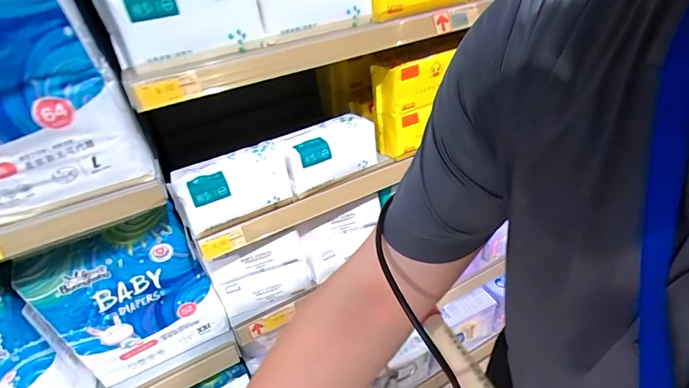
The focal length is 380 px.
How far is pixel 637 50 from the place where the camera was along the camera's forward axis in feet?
0.551

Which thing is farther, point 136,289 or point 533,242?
point 136,289

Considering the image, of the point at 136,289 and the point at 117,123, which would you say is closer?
the point at 117,123

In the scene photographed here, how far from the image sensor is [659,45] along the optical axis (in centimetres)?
16.1

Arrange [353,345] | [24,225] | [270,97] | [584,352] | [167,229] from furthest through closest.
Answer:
[270,97] → [167,229] → [24,225] → [353,345] → [584,352]

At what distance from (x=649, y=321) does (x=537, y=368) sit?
13.4cm

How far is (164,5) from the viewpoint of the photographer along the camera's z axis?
535 mm

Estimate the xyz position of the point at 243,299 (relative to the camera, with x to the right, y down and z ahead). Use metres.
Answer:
(-0.230, 0.240, 0.856)

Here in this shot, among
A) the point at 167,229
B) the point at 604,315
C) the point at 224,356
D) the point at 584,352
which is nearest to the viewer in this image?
the point at 604,315

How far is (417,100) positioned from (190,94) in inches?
17.93

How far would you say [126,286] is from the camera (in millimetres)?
730

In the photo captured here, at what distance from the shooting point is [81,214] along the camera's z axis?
1.864ft

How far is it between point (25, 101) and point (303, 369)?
1.586 feet

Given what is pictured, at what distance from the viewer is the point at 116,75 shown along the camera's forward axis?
21.47 inches

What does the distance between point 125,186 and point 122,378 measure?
50.1 centimetres

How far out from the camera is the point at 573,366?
25.8 centimetres

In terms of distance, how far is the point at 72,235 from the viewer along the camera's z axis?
0.576m

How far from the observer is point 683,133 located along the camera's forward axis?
6.11 inches

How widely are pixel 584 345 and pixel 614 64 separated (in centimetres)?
17.1

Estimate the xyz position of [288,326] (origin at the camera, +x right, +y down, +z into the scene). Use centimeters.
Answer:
(-4.7, 11.2, 32.0)

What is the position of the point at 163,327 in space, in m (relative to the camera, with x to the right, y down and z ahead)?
(-0.391, 0.288, 0.812)

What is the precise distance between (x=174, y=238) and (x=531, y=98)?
0.696 metres
